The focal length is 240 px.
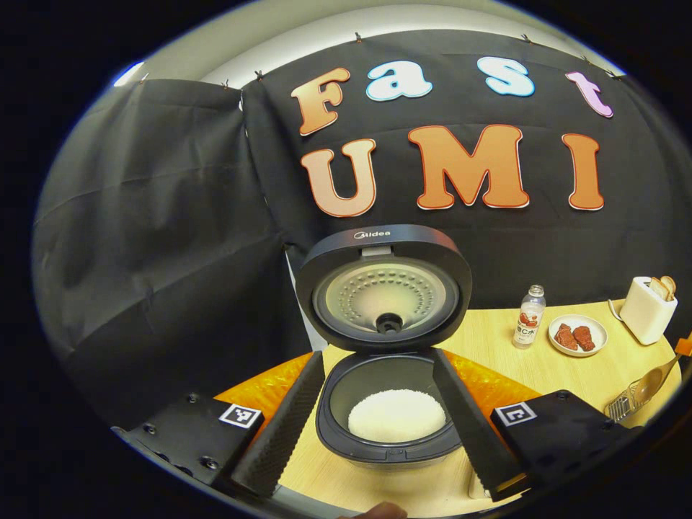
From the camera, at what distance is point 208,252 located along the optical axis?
69.3 cm

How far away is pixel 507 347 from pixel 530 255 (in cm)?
33.1

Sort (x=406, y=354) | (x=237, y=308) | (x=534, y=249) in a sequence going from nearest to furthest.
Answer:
(x=406, y=354) < (x=534, y=249) < (x=237, y=308)

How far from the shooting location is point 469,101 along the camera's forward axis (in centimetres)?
46.2

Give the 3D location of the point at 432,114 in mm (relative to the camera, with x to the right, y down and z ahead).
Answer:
(248, -511, 541)

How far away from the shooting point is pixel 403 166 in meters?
0.66

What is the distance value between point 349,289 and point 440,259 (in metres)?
0.13

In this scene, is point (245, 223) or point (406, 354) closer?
point (406, 354)

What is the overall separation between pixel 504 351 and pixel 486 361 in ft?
0.23

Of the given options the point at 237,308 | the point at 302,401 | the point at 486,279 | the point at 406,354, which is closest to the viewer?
the point at 302,401

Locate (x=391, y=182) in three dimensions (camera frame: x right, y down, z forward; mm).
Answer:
(143, -287, 697)

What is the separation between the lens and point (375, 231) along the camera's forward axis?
240 mm

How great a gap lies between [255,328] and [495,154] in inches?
42.61

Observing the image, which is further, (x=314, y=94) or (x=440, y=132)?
(x=314, y=94)

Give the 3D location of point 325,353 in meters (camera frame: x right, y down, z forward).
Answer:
(-0.068, 0.319, 0.638)

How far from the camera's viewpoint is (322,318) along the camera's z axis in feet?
1.10

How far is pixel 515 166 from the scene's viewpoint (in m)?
0.48

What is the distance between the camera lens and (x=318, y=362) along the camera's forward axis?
5.37 inches

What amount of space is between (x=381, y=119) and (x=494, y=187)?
440 millimetres

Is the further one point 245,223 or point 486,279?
point 245,223

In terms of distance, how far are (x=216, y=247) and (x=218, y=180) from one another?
30.1 centimetres

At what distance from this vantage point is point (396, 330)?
0.33 metres

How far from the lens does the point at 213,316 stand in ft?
2.18
